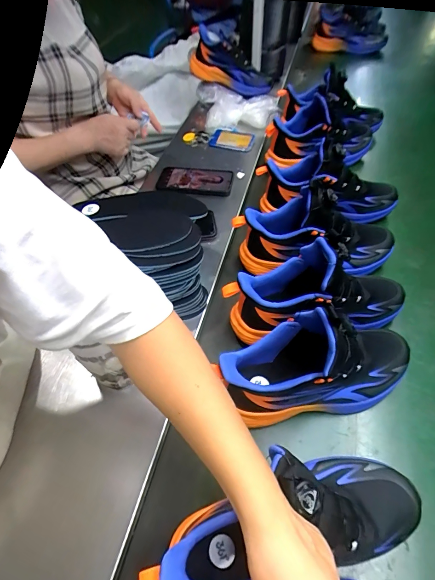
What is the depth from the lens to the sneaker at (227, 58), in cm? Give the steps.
Opposite edges: (191, 53), (273, 85)
Actual span across the view ≈ 26.1 cm
Span in pixels = √((273 − 191)² + (85 − 53)²) = 88 px
Focal length ≈ 330 px
Depth = focal length × actual span / span in pixels = 330 × 26.1 / 88 = 97.9 cm
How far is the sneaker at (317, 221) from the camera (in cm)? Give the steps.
Opposite edges: (234, 227), (385, 228)
Actual span across the view ≈ 25.3 cm
Span in pixels = √((385 − 234)² + (228 − 227)²) = 151 px
Depth = focal length × actual span / span in pixels = 330 × 25.3 / 151 = 55.3 cm
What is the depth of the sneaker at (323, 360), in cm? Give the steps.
Opposite edges: (245, 424), (403, 337)
Actual span across the view ≈ 22.2 cm
Span in pixels = √((403 − 245)² + (424 − 337)²) = 180 px
Depth = focal length × actual span / span in pixels = 330 × 22.2 / 180 = 40.7 cm
